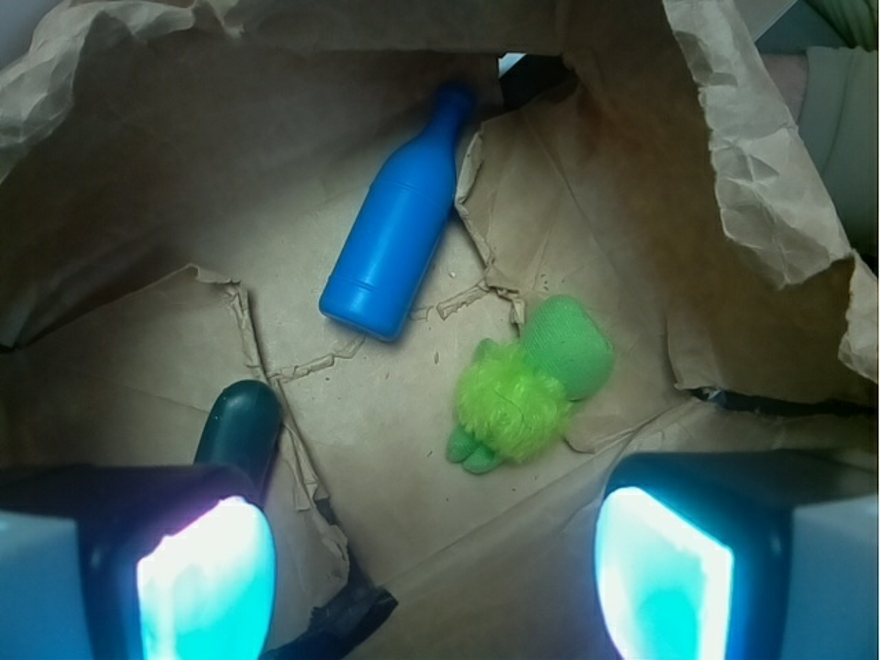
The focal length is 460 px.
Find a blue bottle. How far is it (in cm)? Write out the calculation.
Position in the image: (395, 231)
Endpoints: (370, 190), (446, 223)
Span in the image = √((446 - 370)² + (223 - 190)²) = 83 px
Real span ≈ 3.2 cm
Distance = focal length · real span / span in the image = 460 · 3.2 / 83 = 17.7 cm
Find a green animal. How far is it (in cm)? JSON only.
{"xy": [531, 387], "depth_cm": 16.1}
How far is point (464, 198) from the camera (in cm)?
18.4
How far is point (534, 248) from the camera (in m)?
0.200
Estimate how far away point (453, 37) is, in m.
0.138
